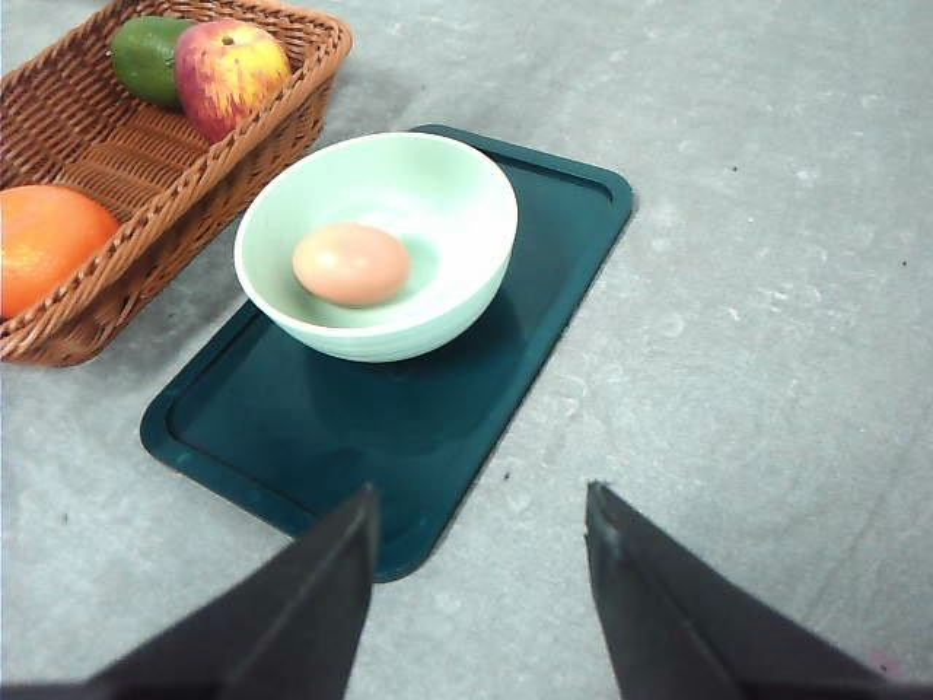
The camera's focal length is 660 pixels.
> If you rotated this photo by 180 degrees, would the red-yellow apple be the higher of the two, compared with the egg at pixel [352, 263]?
no
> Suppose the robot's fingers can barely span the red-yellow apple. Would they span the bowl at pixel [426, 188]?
no
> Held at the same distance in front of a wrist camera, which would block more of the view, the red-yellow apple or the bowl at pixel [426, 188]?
the bowl
